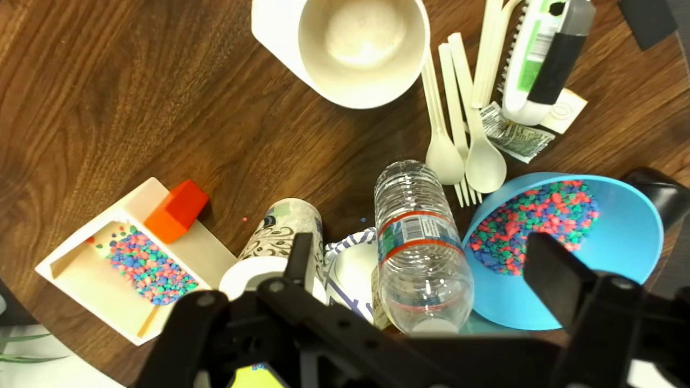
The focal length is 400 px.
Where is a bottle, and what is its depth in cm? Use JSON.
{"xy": [425, 275], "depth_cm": 23.7}
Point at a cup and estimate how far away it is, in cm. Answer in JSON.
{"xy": [363, 36], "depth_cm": 32.6}
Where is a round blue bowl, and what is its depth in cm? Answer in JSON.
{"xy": [623, 241], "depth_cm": 38.1}
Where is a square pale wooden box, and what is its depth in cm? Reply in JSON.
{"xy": [75, 267], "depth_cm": 41.8}
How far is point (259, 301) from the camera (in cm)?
11.1
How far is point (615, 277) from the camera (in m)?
0.118
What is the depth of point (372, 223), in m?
0.425
